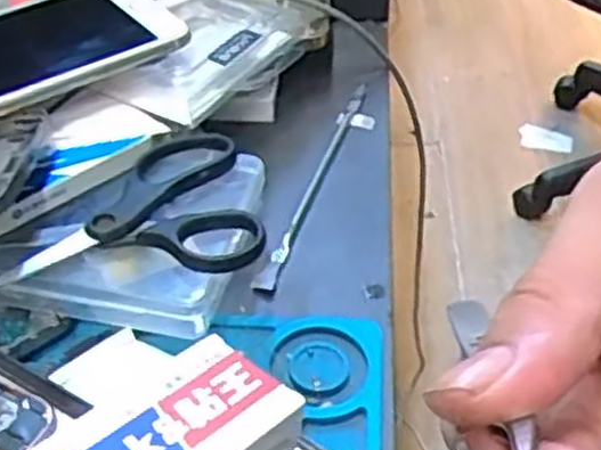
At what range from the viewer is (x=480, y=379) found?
0.568 feet

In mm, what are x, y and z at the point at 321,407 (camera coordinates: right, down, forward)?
(8, 72, 353)

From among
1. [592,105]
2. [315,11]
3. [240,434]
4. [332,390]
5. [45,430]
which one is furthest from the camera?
[592,105]

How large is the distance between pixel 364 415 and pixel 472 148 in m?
1.493

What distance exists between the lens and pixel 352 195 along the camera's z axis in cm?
45.4

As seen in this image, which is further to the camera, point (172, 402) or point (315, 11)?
point (315, 11)

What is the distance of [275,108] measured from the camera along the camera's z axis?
0.500 metres

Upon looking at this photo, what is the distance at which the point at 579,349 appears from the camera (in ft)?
0.593

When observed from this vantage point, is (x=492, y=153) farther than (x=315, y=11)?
Yes

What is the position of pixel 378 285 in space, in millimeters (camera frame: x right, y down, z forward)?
(35, 27, 406)

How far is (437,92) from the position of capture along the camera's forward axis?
1887mm

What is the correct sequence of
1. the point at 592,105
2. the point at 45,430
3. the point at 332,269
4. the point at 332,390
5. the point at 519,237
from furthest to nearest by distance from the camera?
the point at 592,105 > the point at 519,237 > the point at 332,269 > the point at 332,390 > the point at 45,430

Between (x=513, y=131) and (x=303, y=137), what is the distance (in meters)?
1.447

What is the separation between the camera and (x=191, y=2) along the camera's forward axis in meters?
0.466

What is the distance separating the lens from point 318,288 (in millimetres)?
404

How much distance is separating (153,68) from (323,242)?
115 mm

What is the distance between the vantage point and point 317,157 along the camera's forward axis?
0.473m

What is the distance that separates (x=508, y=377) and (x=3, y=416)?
21.5 centimetres

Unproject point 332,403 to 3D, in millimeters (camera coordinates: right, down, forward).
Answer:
(13, 71, 354)

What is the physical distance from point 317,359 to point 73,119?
0.160 m

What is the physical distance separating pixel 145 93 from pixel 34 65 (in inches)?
2.06

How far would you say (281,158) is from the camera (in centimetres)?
47.3

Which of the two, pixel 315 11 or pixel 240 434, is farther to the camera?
pixel 315 11
